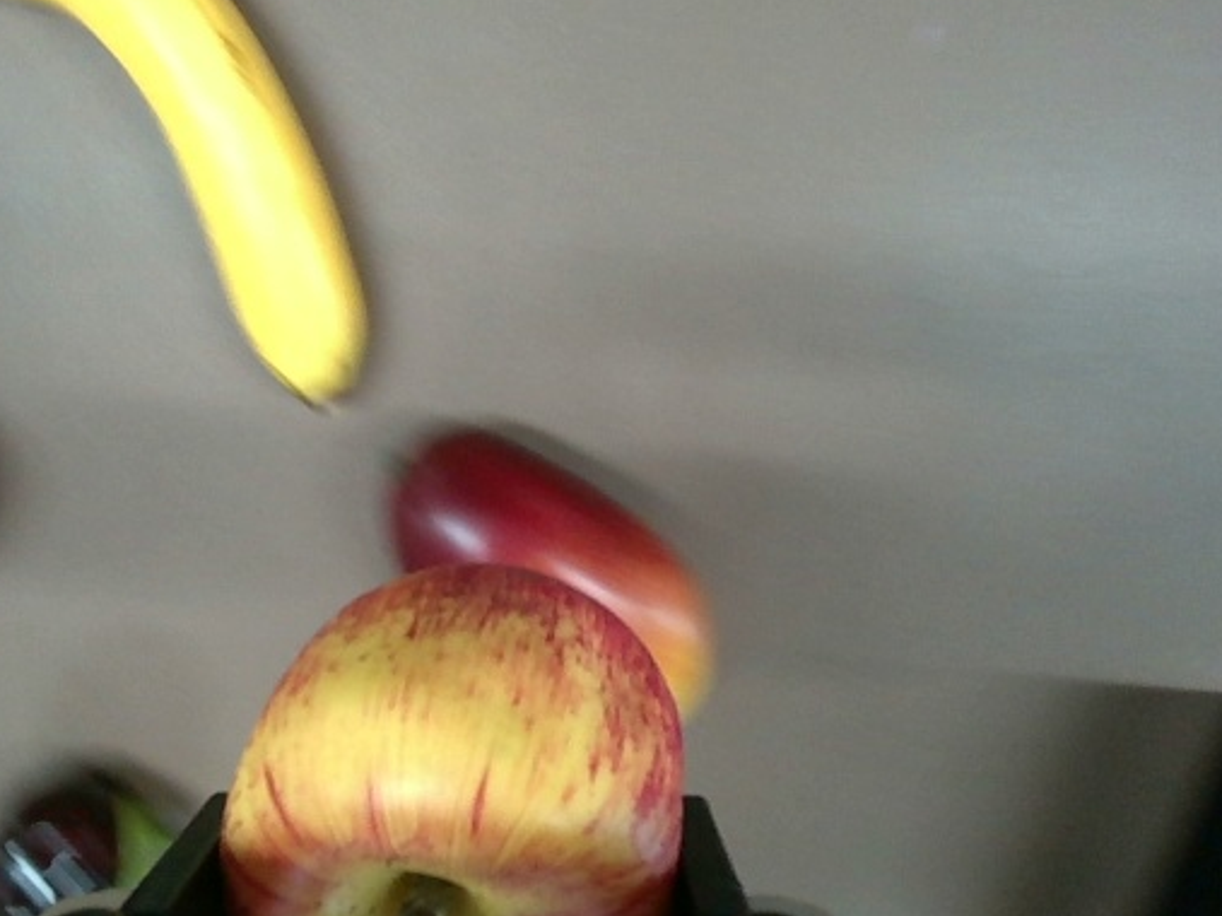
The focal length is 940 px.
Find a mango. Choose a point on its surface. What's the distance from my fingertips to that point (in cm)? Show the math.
Where the fingertips would meet: at (455, 865), depth ≈ 16.4 cm
Mango: at (565, 550), depth ≈ 27.8 cm
Ahead = object depth − fingertip depth = 27.8 − 16.4 = 11.4 cm
Right of the fingertips ≈ 2.6 cm
Down from the fingertips ≈ -5.1 cm
Straight-line distance = √(ahead² + right² + down²) = √(11.4² + 2.6² + (-5.1)²) = 12.8 cm
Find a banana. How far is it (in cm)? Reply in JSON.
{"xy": [227, 153], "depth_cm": 26.1}
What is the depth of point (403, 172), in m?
0.299
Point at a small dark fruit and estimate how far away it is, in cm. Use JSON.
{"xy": [59, 840], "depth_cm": 32.3}
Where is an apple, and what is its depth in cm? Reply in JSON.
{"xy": [456, 813], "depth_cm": 11.6}
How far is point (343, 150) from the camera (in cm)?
29.8
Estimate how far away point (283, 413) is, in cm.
32.2
